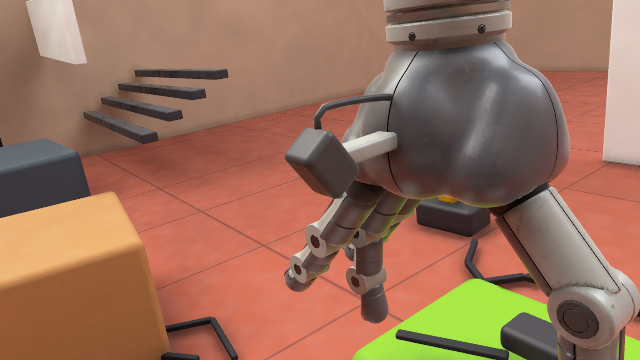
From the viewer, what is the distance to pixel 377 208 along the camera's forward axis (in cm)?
29.8

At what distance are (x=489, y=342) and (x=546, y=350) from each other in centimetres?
11.3

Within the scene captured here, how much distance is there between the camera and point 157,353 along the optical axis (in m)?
0.710

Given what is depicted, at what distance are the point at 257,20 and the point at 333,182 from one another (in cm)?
264.6

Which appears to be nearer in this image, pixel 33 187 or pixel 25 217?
pixel 25 217

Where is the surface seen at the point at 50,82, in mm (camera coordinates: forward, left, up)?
(2100, 1191, 431)

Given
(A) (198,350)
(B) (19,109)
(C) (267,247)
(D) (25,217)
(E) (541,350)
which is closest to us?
(E) (541,350)

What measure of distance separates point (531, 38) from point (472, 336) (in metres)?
3.016

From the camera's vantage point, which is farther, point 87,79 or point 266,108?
point 266,108

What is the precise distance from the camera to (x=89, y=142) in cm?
223.9

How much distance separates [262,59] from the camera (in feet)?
8.915

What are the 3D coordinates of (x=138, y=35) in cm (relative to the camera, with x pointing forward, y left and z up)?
(228.8, 87.4, 69.6)

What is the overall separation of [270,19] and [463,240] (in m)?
2.089

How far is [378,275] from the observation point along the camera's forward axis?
0.340 m

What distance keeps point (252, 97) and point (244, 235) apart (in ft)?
5.584

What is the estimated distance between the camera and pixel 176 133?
2487 millimetres

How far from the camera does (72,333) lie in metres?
0.643

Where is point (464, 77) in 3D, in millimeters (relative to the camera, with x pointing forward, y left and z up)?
(210, -64, 45)

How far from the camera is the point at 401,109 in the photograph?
21.2 cm

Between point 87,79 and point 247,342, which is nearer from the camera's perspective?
point 247,342

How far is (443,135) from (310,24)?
282.1 centimetres

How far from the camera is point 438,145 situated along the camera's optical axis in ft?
0.689

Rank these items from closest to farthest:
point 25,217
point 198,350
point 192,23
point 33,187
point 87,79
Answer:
1. point 198,350
2. point 25,217
3. point 33,187
4. point 87,79
5. point 192,23
